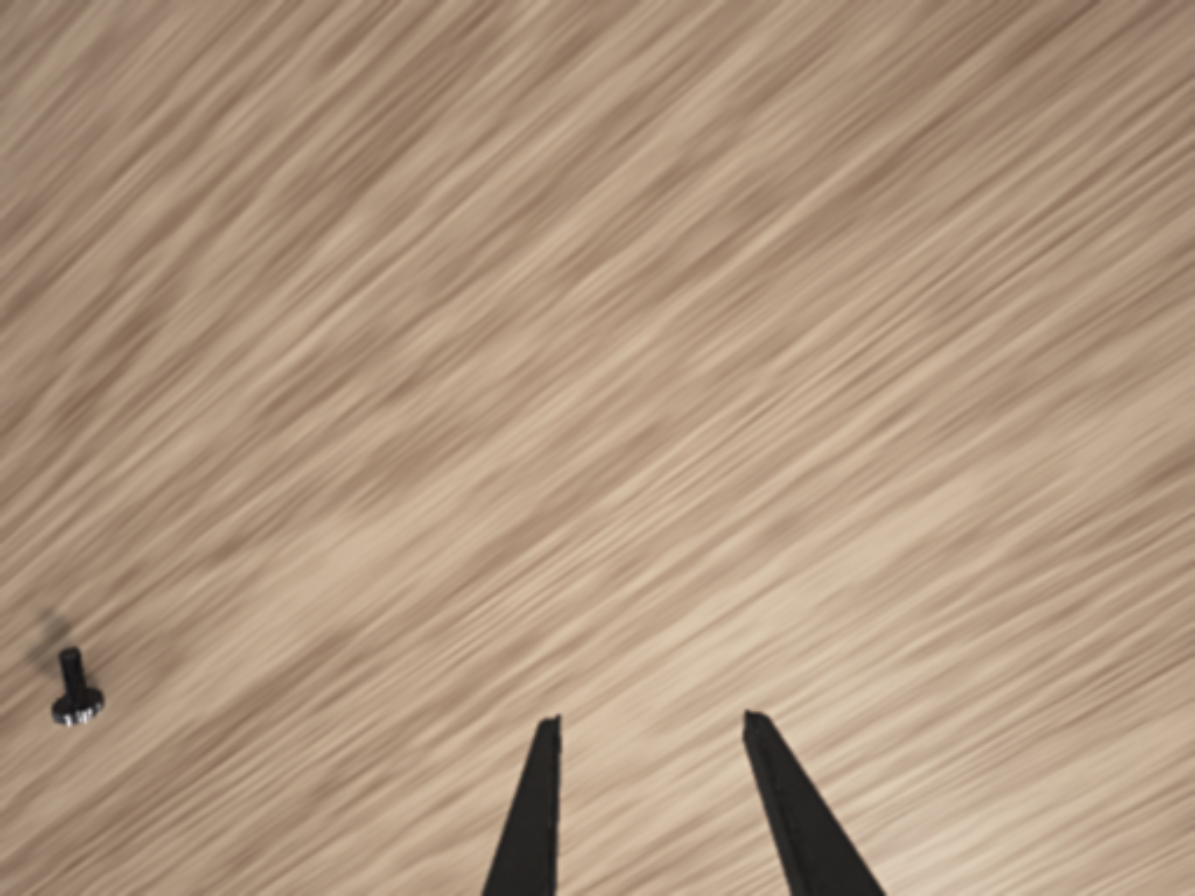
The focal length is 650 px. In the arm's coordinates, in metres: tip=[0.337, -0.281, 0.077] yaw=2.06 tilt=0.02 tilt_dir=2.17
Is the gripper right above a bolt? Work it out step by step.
Bolt: pixel (78, 691)
Going straight down, the gripper lands at: (609, 470)
Error right in the image: about -0.181 m
Error up in the image: about -0.072 m
Image right, in the arm's axes = (cos(yaw), sin(yaw)) = (cos(2.06), sin(2.06)) = (-0.470, 0.883)
Image up, in the arm's axes = (-sin(yaw), cos(yaw)) = (-0.883, -0.470)
Move = error right * image right + error up * image up = -0.181 * (-0.470, 0.883) + (-0.072) * (-0.883, -0.470) = (0.149, -0.126) m
Goal = tip + move = (0.337, -0.281) + (0.149, -0.126) = (0.486, -0.407) m
Distance to move = sqrt(0.149^2 + (-0.126)^2) = 0.195 m
Lined up (within 0.02 m)? 0.195 >= 0.02, so no
